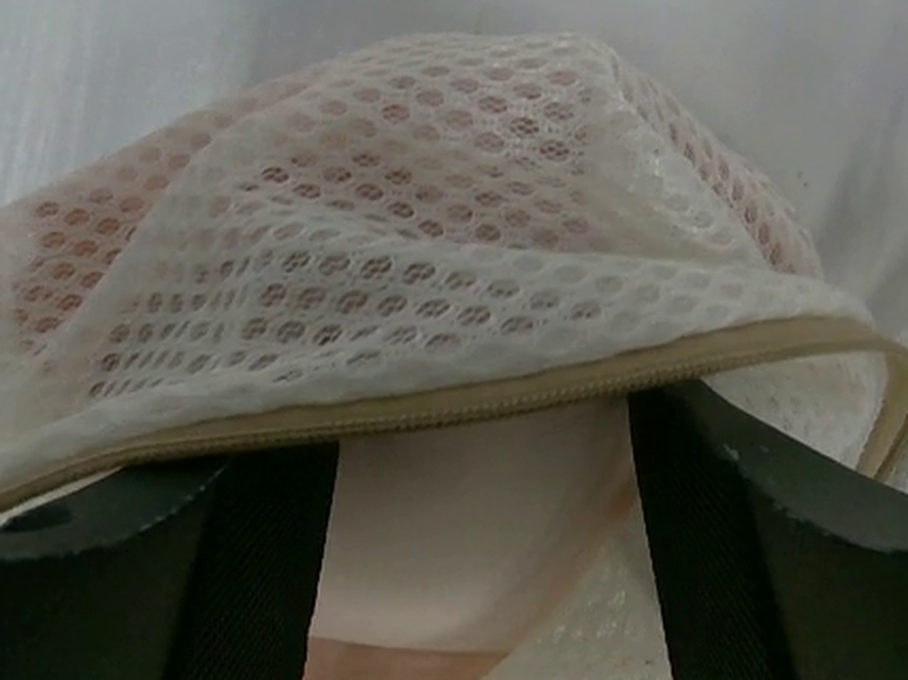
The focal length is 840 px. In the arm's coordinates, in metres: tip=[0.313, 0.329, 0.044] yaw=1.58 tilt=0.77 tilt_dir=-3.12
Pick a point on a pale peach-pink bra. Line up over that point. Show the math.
Pale peach-pink bra: at (476, 510)
Where the gripper would land: (485, 326)
Gap right in the image: about -0.001 m
Gap up in the image: about -0.022 m
Image right, in the arm's axes = (cos(yaw), sin(yaw)) = (cos(1.58), sin(1.58)) = (-0.009, 1.000)
Image up, in the arm's axes = (-sin(yaw), cos(yaw)) = (-1.000, -0.009)
Move = gap right * image right + gap up * image up = -0.001 * (-0.009, 1.000) + (-0.022) * (-1.000, -0.009) = (0.022, -0.001) m
Target = tip + move = (0.313, 0.329) + (0.022, -0.001) = (0.335, 0.328) m
Distance to move = sqrt(0.022^2 + (-0.001)^2) = 0.022 m
Lined up before moving (within 0.02 m)? 0.022 >= 0.02, so no
